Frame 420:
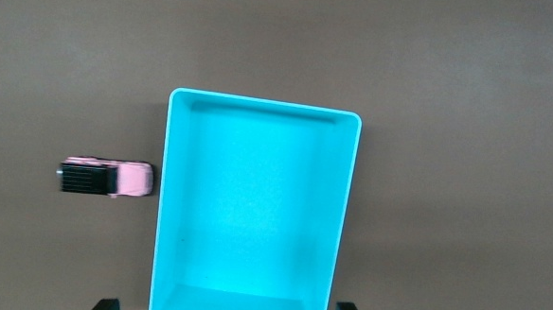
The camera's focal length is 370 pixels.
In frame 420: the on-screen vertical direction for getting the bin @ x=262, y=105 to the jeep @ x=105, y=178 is down
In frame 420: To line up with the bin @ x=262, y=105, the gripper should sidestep right.
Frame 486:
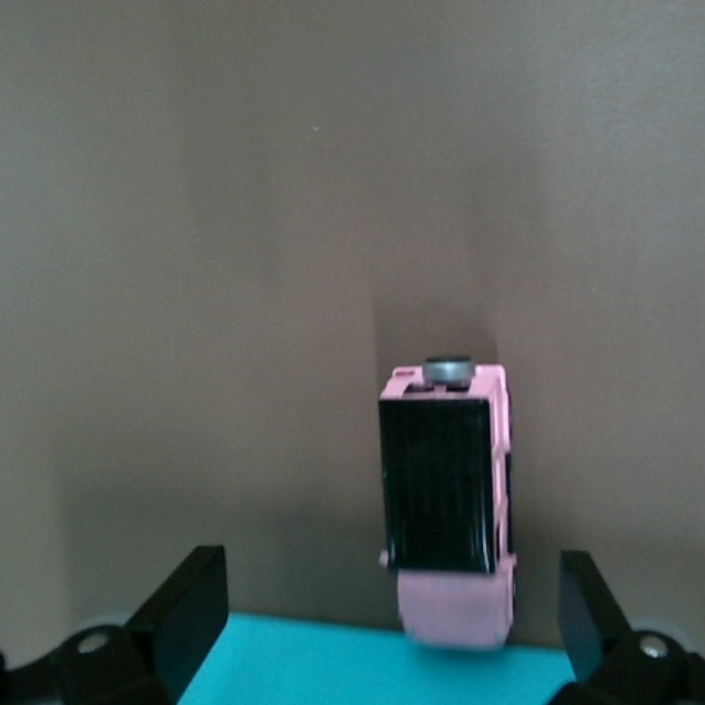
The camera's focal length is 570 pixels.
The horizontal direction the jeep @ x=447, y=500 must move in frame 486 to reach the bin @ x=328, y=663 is left.
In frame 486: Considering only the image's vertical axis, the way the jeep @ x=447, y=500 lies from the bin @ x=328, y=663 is up.
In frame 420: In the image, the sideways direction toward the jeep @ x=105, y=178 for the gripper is left.
